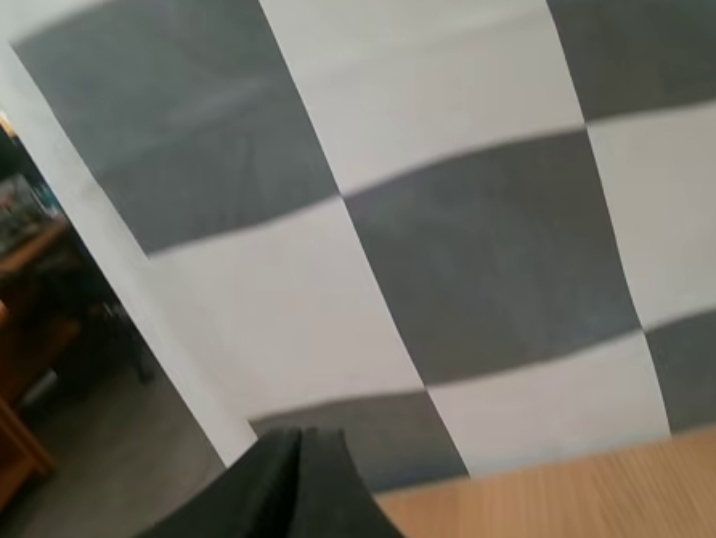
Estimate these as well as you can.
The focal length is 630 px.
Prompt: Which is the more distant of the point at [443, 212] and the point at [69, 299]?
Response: the point at [69, 299]

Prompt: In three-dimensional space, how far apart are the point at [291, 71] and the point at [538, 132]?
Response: 5.8 inches

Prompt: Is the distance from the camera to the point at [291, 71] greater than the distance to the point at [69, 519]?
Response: no

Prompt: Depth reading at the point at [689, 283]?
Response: 15.6 inches

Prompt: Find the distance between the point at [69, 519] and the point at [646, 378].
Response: 85.3 inches

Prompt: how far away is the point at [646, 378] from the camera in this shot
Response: 16.7 inches

